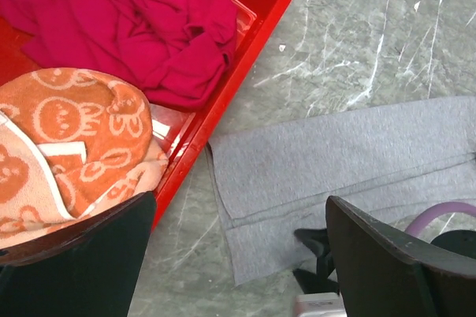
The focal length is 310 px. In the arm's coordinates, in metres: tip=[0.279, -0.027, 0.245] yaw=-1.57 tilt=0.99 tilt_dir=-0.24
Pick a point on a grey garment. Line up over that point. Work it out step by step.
Grey garment: at (396, 160)
Where the gripper would land: (181, 190)
Offset right in the image ~ 0.318 m
Offset up in the image ~ 0.046 m
Image right, in the arm's axes = (cos(yaw), sin(yaw)) = (cos(-1.57), sin(-1.57)) = (0.001, -1.000)
Image up, in the arm's axes = (-sin(yaw), cos(yaw)) = (1.000, 0.001)
Move = offset right * image right + offset up * image up = 0.318 * (0.001, -1.000) + 0.046 * (1.000, 0.001) = (0.046, -0.318) m
Goal = tip + move = (0.279, -0.027) + (0.046, -0.318) = (0.325, -0.345) m
Length of the move = sqrt(0.046**2 + (-0.318)**2) = 0.321 m
Already lined up (within 0.02 m)? 0.321 >= 0.02, so no
